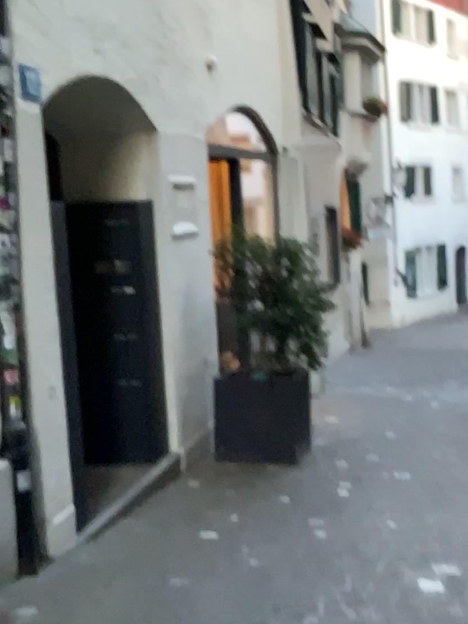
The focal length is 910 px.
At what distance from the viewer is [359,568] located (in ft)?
13.5

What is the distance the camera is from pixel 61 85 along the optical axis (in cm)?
451

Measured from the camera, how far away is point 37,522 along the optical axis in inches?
165

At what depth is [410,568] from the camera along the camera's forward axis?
412 centimetres

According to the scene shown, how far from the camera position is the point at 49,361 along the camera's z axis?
435 cm

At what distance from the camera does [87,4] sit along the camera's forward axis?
484cm

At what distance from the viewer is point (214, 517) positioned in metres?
4.98

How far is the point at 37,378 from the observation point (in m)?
4.26

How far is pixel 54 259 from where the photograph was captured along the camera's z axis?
4445 millimetres
